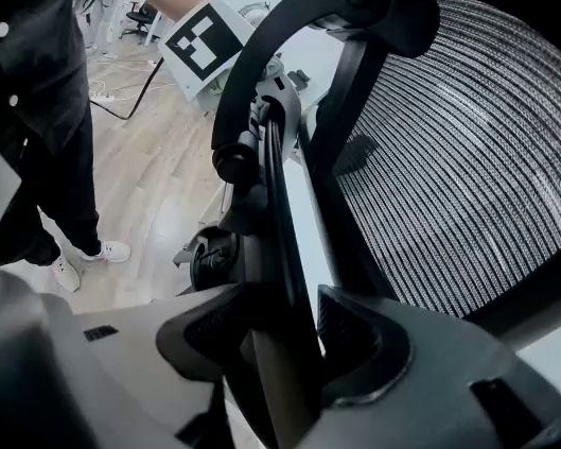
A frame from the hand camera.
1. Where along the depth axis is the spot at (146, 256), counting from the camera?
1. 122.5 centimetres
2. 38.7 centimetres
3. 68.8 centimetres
3
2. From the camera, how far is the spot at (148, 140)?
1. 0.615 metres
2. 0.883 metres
2
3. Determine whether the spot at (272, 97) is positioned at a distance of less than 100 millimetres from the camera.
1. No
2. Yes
1
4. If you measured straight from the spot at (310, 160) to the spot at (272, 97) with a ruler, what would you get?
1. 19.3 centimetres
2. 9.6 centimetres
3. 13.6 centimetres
2
